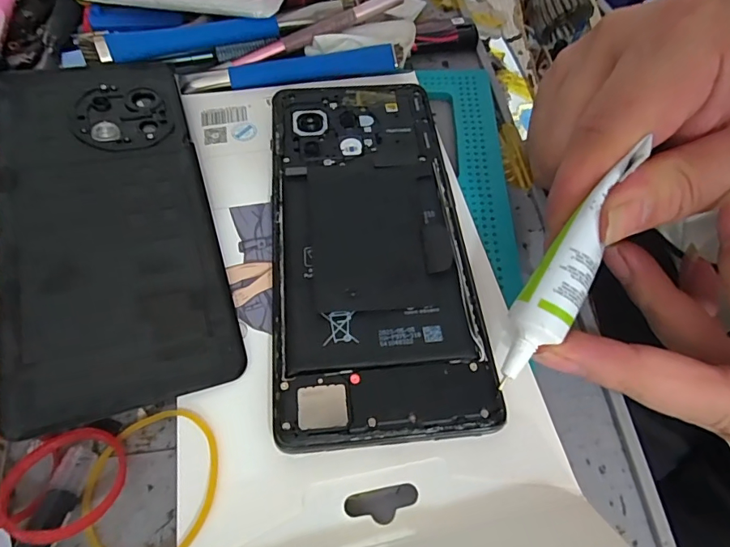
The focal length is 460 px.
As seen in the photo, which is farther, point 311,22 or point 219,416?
point 311,22

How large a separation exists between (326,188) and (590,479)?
0.140 meters

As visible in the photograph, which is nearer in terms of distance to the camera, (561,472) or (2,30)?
(561,472)

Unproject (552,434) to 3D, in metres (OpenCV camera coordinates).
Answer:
(0.061, 0.053, 0.149)

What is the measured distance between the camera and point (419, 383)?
14.8cm

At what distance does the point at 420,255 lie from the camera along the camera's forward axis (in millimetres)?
170

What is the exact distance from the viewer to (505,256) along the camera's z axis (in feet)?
0.600

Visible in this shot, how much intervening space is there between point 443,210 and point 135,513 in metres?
0.149

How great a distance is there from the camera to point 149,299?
0.163 metres

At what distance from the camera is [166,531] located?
0.138 m

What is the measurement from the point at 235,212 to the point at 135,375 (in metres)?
0.074

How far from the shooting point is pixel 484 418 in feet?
0.467

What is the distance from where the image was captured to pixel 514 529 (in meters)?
0.130

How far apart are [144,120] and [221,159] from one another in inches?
1.46

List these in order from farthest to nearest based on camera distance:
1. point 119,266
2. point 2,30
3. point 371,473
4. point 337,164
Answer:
point 2,30, point 337,164, point 119,266, point 371,473

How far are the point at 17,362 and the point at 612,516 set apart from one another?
0.195 meters

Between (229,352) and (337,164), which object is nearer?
(229,352)

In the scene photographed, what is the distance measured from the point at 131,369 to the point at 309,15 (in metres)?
0.199

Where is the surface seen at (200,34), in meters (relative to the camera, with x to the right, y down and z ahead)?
(-0.082, -0.119, 0.227)

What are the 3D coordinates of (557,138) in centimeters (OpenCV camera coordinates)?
(6.8, -4.8, 16.1)

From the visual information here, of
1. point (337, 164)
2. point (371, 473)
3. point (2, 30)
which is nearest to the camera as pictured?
point (371, 473)

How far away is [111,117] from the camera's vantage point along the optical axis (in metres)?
0.198

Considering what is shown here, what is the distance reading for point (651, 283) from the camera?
0.169m
